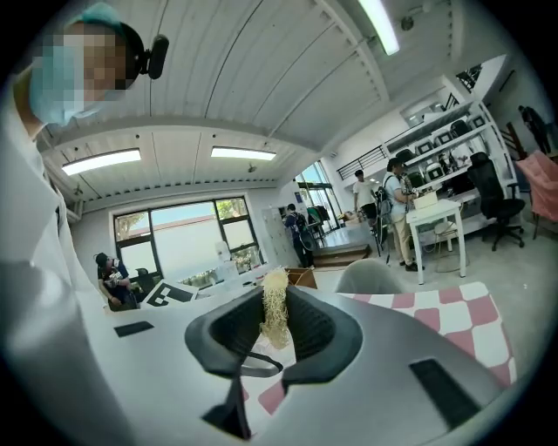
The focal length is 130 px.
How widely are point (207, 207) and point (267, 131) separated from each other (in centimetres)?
250.1

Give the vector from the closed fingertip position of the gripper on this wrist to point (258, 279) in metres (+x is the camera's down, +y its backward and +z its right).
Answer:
(1.433, -3.074, -0.467)

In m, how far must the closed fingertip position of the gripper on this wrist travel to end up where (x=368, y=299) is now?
0.432

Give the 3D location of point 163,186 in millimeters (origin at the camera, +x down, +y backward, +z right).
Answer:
(-801, -2481, -2665)

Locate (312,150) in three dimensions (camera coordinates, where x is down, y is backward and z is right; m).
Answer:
(-1.655, -2.814, 0.828)

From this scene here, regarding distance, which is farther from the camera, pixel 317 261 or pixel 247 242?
pixel 247 242

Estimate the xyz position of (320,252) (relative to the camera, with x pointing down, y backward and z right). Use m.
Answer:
(0.810, -3.271, 1.119)

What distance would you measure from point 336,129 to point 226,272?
160.65 inches

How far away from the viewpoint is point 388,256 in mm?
2042

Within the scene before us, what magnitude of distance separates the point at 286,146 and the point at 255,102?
4.652 feet

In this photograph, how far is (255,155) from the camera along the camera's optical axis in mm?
2177

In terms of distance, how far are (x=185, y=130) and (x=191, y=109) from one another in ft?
0.951

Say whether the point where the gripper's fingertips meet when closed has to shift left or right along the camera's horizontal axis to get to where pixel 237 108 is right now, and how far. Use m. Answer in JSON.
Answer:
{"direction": "left", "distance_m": 0.552}

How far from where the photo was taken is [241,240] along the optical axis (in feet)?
12.346

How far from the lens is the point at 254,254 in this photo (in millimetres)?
3849

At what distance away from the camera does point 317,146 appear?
117.89 inches

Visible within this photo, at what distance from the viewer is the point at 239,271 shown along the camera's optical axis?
136.68 inches

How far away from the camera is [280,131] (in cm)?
225.1

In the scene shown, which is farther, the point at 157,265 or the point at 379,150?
the point at 379,150

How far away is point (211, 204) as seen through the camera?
3.481m

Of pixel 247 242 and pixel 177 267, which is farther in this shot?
pixel 247 242

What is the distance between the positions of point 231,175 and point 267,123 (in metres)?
1.726

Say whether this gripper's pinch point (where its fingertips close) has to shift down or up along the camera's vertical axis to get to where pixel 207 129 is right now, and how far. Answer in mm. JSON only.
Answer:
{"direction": "up", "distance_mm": 1329}

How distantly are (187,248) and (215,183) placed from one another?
1.831 meters

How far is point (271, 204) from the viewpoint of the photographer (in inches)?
169.44

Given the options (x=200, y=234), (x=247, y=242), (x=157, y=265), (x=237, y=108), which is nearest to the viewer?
(x=237, y=108)

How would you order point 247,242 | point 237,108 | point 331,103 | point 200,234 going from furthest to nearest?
point 247,242, point 200,234, point 331,103, point 237,108
